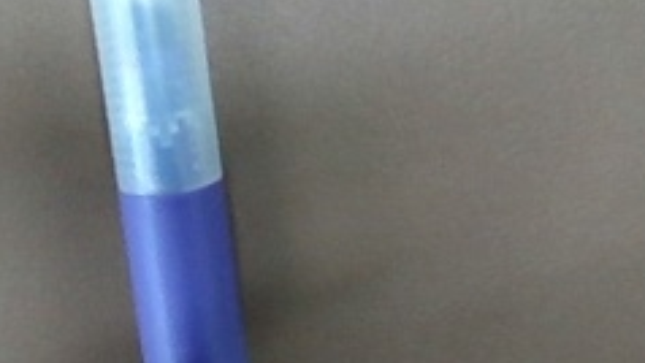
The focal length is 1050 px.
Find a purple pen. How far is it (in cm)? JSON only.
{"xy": [147, 12], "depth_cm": 14.1}
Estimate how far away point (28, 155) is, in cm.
15.4
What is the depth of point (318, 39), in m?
0.156
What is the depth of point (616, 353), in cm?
17.1
